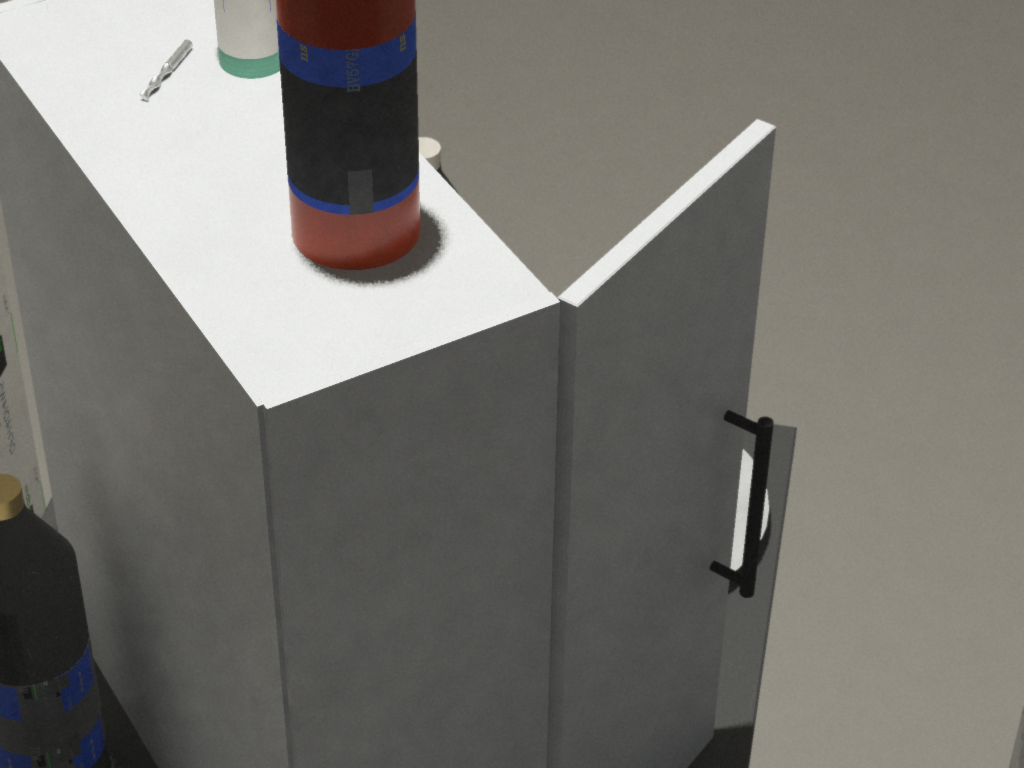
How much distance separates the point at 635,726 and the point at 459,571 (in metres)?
0.32

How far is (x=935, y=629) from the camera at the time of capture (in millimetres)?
3081

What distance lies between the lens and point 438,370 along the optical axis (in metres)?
1.28

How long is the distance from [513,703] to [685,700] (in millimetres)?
259

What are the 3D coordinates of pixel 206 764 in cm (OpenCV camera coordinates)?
(-21.9, 27.3, 163.8)

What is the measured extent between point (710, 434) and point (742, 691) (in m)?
0.38

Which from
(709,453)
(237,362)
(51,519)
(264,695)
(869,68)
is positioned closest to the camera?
(237,362)

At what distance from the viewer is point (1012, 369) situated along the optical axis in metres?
3.48

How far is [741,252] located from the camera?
1467 mm

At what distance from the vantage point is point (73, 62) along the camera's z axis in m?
1.48

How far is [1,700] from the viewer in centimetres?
167.1

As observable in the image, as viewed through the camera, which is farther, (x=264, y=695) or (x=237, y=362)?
(x=264, y=695)

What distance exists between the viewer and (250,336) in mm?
1274

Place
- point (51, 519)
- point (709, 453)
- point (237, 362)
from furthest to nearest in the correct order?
point (51, 519), point (709, 453), point (237, 362)

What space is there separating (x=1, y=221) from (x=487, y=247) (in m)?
2.54

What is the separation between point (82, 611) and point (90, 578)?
0.12 metres

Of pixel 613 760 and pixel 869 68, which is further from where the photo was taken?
pixel 869 68

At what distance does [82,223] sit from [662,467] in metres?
0.41

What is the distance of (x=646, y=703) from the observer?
5.445ft

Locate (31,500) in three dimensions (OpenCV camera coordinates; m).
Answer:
(-0.491, 0.119, 2.338)

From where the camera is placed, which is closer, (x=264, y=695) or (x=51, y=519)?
(x=264, y=695)

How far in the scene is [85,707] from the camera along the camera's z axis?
5.600ft

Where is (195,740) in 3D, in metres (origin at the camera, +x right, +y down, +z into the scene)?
(-0.228, 0.256, 1.644)
